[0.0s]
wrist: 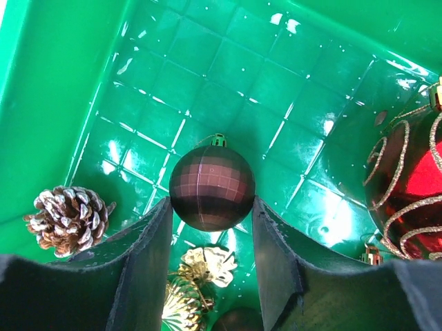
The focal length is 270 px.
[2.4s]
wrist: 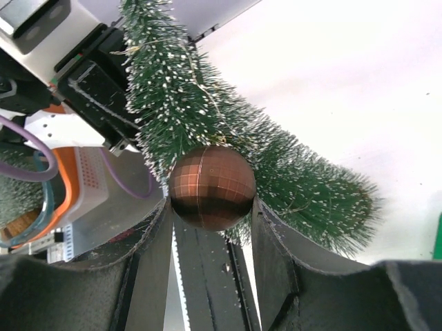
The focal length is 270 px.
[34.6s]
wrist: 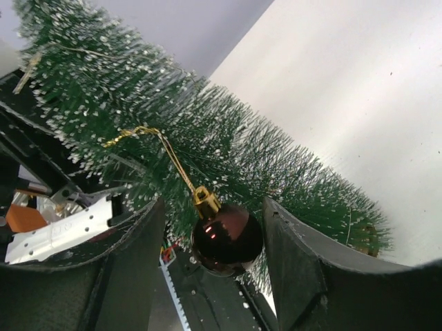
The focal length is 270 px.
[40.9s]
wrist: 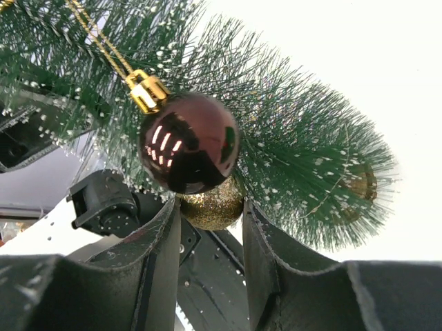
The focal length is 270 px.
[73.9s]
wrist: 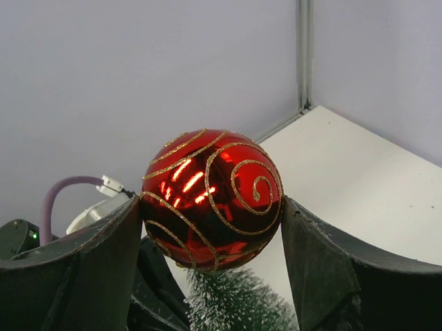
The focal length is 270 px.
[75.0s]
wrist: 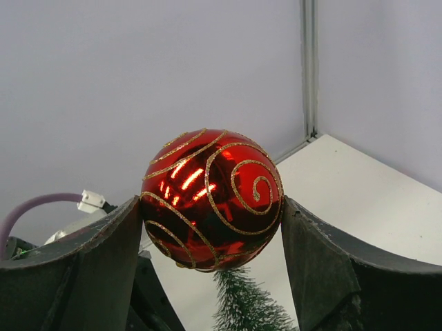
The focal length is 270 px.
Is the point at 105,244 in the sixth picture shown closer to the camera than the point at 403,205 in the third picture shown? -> yep
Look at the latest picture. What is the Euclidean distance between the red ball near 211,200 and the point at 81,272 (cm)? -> ~5.6 centimetres
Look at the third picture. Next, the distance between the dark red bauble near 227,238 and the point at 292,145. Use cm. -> ~33.1 centimetres
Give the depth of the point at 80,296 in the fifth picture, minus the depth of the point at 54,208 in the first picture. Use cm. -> -7.9 centimetres
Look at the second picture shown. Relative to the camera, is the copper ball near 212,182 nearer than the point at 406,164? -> yep
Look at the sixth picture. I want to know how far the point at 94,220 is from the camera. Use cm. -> ~20.9 centimetres
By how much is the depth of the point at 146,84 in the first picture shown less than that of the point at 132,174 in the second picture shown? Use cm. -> 49.3 centimetres
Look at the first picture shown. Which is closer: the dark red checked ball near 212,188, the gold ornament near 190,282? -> the dark red checked ball
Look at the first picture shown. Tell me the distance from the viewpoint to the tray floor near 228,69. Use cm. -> ~16.1 centimetres
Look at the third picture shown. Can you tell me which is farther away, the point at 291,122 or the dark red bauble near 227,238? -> the point at 291,122
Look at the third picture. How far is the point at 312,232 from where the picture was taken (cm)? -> ~9.8 centimetres
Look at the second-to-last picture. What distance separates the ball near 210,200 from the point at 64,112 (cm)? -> ~51.7 centimetres
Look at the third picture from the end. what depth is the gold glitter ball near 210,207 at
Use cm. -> ~13.7 centimetres
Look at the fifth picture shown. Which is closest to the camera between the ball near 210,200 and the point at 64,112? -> the ball near 210,200
